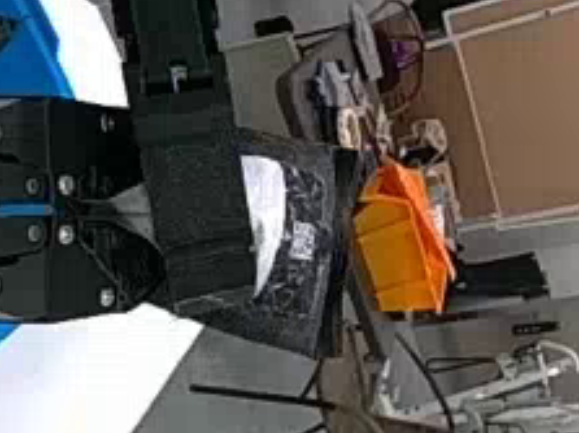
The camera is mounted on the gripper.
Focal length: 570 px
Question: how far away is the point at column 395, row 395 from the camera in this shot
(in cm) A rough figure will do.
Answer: 346 centimetres

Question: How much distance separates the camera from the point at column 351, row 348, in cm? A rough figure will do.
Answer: 204 centimetres

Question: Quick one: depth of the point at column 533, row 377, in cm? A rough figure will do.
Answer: 321 centimetres

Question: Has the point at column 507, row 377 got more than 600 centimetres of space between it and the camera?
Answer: No

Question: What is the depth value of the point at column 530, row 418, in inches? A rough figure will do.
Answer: 166 inches

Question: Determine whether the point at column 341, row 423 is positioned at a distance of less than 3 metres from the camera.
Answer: Yes

